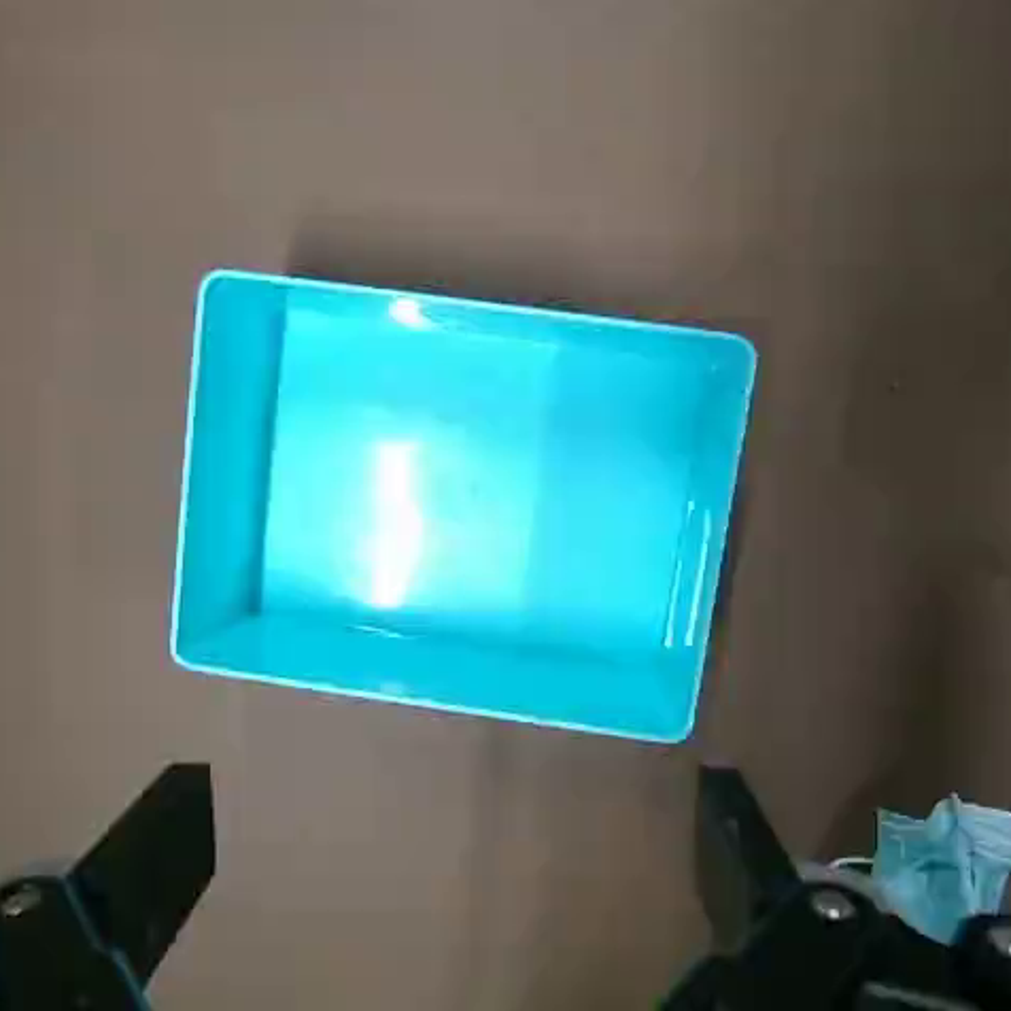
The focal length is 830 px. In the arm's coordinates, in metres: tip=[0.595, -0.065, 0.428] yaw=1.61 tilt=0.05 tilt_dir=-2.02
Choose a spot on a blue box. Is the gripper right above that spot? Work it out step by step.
Blue box: pixel (459, 502)
Spot straight below the gripper: (529, 522)
Gap right in the image ~ -0.048 m
Gap up in the image ~ 0.015 m
Image right, in the arm's axes = (cos(yaw), sin(yaw)) = (cos(1.61), sin(1.61)) = (-0.039, 0.999)
Image up, in the arm's axes = (-sin(yaw), cos(yaw)) = (-0.999, -0.039)
Move = gap right * image right + gap up * image up = -0.048 * (-0.039, 0.999) + 0.015 * (-0.999, -0.039) = (-0.013, -0.049) m
New position = tip + move = (0.595, -0.065) + (-0.013, -0.049) = (0.582, -0.114) m
Distance to move = sqrt((-0.013)**2 + (-0.049)**2) = 0.051 m
Lined up (within 0.02 m)? 0.051 >= 0.02, so no
